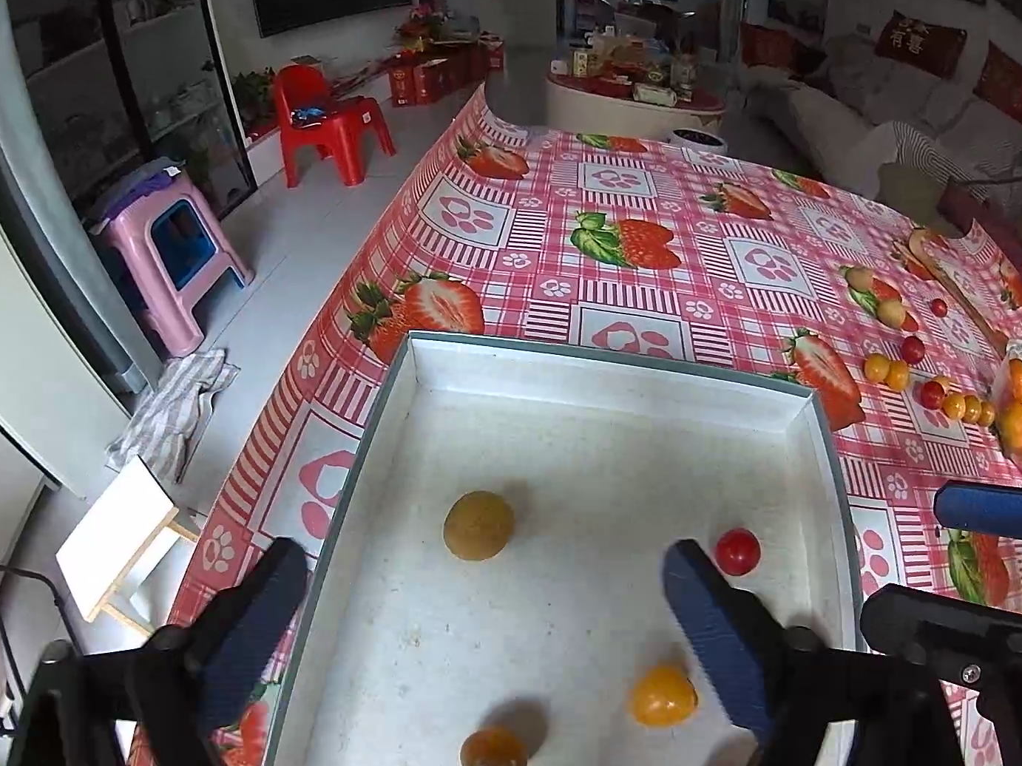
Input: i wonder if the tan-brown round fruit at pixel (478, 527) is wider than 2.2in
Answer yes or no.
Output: No.
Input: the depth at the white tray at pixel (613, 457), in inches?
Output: 8.1in.
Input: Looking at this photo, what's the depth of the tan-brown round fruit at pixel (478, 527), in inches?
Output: 6.4in.
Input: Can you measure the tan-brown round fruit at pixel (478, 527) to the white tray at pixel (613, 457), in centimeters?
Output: 7.7cm.
